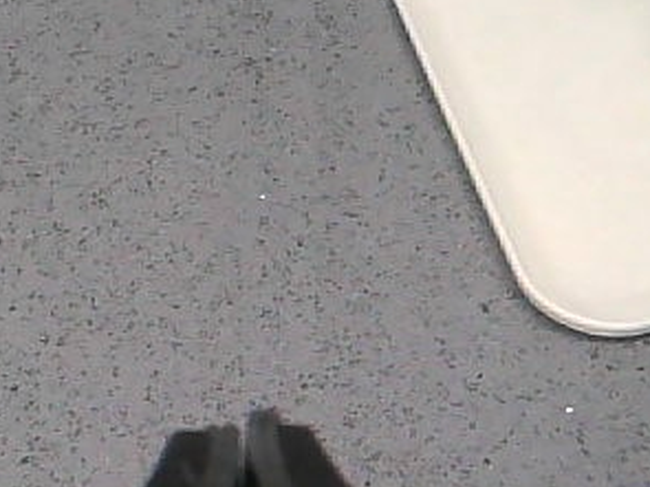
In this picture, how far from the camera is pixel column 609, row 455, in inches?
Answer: About 14.7 in.
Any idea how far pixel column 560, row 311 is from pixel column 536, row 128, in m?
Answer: About 0.092 m.
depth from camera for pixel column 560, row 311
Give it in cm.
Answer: About 39.4 cm.
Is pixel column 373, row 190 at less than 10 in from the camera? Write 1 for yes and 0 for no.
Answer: 0
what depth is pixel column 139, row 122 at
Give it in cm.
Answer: About 46.8 cm.
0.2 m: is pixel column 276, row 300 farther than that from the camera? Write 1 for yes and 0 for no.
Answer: 1
